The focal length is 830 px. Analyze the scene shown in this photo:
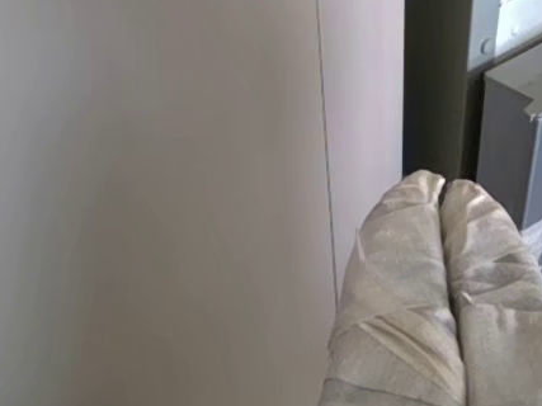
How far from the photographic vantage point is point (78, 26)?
37.9 cm

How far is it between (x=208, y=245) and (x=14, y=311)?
0.117 meters

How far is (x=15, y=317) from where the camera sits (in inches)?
17.45

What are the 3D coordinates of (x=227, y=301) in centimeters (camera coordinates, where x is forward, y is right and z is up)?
(54.2, -2.7, -6.3)

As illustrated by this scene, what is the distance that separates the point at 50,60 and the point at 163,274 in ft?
0.512

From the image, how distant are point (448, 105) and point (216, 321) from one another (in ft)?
0.699

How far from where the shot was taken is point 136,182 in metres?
0.444

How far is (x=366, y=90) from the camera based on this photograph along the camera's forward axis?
524mm

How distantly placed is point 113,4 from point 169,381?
26.1 cm

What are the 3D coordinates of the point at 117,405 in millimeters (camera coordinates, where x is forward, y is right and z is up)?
(528, -94, -126)

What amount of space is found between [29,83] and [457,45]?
277 mm

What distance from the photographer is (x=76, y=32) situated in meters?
0.380

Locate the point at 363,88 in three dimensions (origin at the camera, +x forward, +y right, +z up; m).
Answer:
(0.520, 0.058, 0.071)

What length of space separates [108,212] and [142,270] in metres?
0.052

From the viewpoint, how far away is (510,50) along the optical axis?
55.7 cm

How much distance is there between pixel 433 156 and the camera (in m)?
0.600

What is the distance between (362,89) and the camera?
51.8 centimetres

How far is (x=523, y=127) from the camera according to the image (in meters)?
0.518
